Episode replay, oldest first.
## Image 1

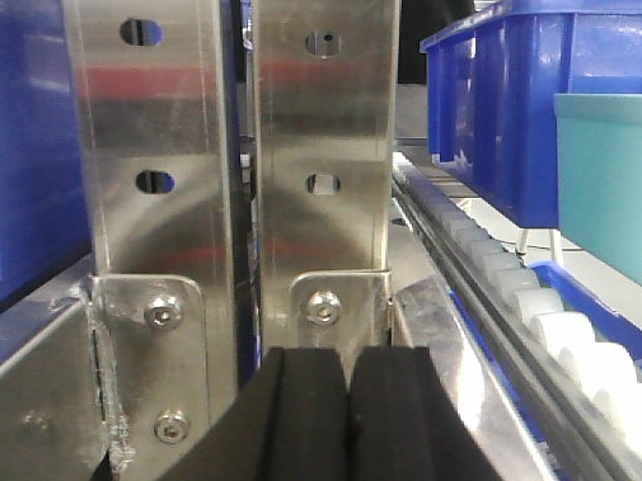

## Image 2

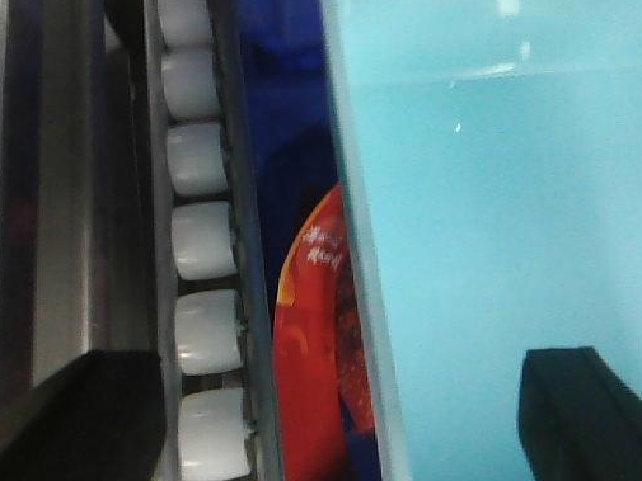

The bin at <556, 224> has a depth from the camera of 24.9 cm.
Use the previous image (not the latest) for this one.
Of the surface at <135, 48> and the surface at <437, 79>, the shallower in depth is the surface at <135, 48>.
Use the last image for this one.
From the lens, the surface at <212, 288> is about 26.1 cm away.
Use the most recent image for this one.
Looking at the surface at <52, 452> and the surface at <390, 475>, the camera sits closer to the surface at <52, 452>.
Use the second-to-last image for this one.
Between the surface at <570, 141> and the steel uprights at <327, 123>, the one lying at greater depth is the surface at <570, 141>.
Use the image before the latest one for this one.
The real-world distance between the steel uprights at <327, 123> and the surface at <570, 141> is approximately 26.9 cm.
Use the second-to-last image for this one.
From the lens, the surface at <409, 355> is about 10.5 cm away.
